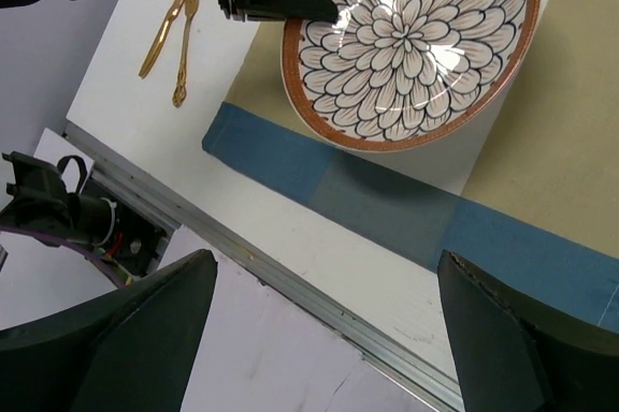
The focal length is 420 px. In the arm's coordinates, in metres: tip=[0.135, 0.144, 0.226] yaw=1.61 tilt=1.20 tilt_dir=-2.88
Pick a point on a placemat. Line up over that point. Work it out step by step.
Placemat: at (557, 190)
Going straight down, the gripper lands at: (471, 293)
Offset right in the picture ≈ 0.069 m
Offset up in the picture ≈ 0.073 m
Picture right, in the arm's axes = (cos(yaw), sin(yaw)) = (cos(1.61), sin(1.61)) = (-0.039, 0.999)
Picture up, in the arm's axes = (-sin(yaw), cos(yaw)) = (-0.999, -0.039)
Move = offset right * picture right + offset up * picture up = 0.069 * (-0.039, 0.999) + 0.073 * (-0.999, -0.039) = (-0.076, 0.066) m
New position = tip + move = (0.135, 0.144) + (-0.076, 0.066) = (0.059, 0.210) m
Distance to move = sqrt((-0.076)^2 + 0.066^2) = 0.101 m
Lined up already (within 0.02 m)? 0.101 >= 0.02, so no
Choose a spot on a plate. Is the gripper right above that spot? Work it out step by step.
Plate: at (431, 34)
Going straight down, the gripper lands at: (471, 293)
Offset right in the picture ≈ -0.002 m
Offset up in the picture ≈ 0.196 m
Picture right, in the arm's axes = (cos(yaw), sin(yaw)) = (cos(1.61), sin(1.61)) = (-0.039, 0.999)
Picture up, in the arm's axes = (-sin(yaw), cos(yaw)) = (-0.999, -0.039)
Move = offset right * picture right + offset up * picture up = -0.002 * (-0.039, 0.999) + 0.196 * (-0.999, -0.039) = (-0.196, -0.010) m
New position = tip + move = (0.135, 0.144) + (-0.196, -0.010) = (-0.061, 0.134) m
Distance to move = sqrt((-0.196)^2 + (-0.010)^2) = 0.196 m
Lined up (within 0.02 m)? 0.196 >= 0.02, so no
